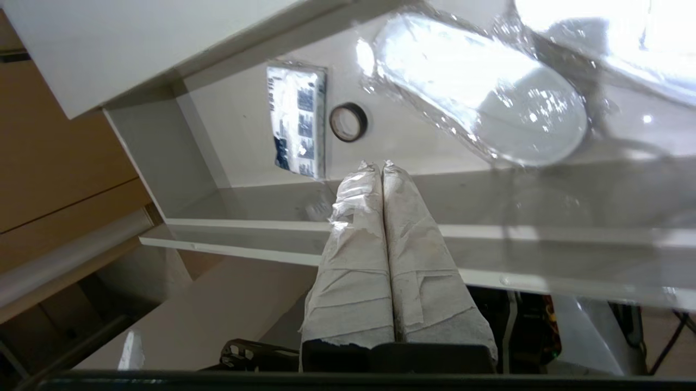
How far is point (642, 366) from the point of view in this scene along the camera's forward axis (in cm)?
66.9

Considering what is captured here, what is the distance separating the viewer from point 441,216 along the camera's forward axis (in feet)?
1.37

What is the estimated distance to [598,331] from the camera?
2.142ft

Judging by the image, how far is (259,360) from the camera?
66.3 cm
